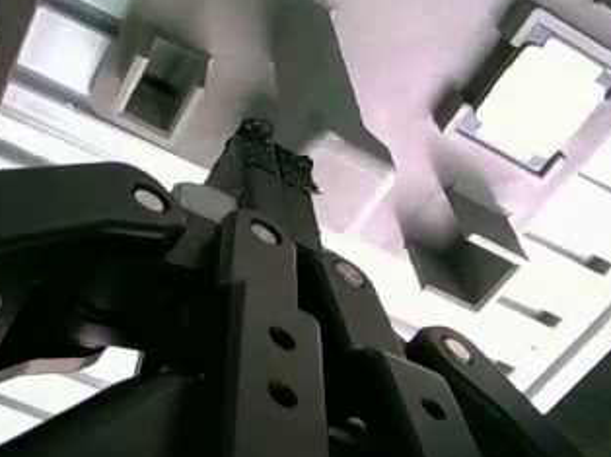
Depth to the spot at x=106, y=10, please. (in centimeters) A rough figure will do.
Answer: Close to 33 cm.
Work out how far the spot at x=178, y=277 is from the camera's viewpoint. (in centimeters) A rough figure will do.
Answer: Depth: 11 cm.
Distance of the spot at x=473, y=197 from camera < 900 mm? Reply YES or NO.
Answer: YES
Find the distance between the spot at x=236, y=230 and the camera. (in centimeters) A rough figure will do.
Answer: Somewhere near 12 cm.
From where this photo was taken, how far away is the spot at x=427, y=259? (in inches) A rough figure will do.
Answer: That's 15 in.
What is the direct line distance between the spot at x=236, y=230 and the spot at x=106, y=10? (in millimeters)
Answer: It's about 245 mm.
